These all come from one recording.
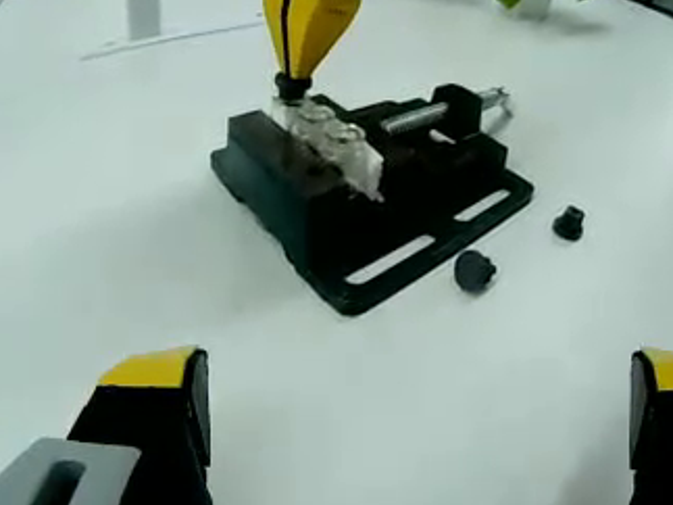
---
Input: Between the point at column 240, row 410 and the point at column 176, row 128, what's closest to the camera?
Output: point at column 240, row 410
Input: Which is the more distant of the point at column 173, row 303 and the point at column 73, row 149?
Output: point at column 73, row 149
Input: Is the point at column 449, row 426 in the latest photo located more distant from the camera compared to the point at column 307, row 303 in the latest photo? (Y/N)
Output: N.
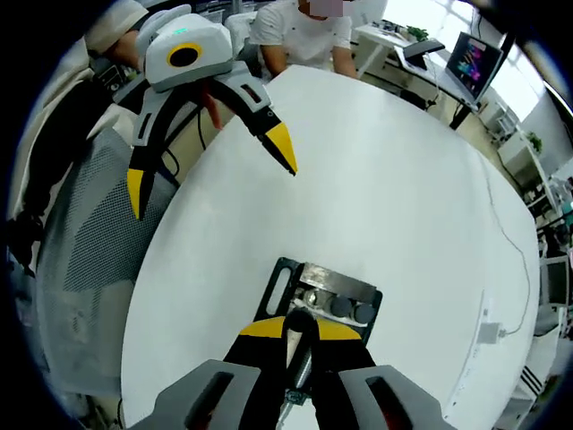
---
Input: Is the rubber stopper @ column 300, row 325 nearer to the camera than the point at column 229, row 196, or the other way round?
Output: rubber stopper @ column 300, row 325
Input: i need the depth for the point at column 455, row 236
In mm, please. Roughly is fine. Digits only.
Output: 248
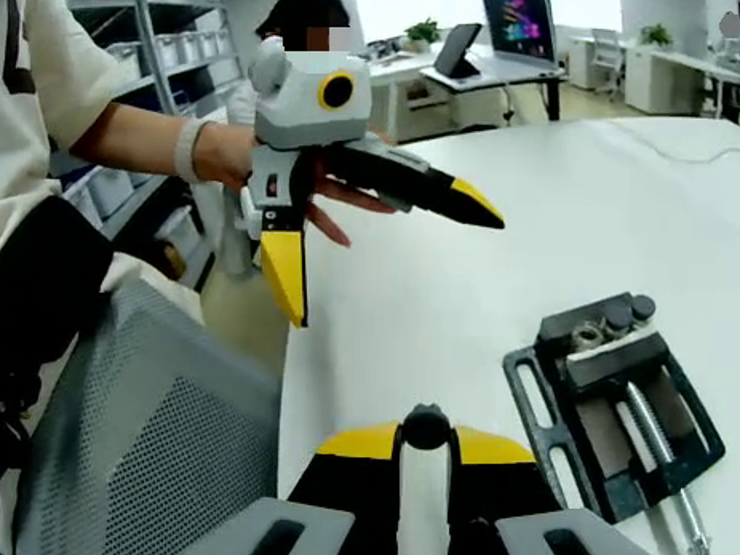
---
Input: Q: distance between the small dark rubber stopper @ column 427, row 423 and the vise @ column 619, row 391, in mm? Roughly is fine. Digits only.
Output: 143
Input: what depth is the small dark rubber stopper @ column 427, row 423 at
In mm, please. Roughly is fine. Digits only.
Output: 118
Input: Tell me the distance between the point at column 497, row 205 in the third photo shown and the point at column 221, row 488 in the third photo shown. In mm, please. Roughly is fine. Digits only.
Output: 423
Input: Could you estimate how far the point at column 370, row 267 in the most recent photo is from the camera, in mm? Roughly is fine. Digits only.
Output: 370
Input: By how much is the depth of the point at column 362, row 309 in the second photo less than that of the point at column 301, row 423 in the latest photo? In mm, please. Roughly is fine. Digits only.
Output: 103
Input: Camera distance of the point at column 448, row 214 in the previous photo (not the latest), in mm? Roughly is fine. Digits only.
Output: 261
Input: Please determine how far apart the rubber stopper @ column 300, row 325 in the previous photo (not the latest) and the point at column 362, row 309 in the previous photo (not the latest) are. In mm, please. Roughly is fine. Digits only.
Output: 62
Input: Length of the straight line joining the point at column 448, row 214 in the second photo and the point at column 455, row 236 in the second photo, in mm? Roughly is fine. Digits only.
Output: 43
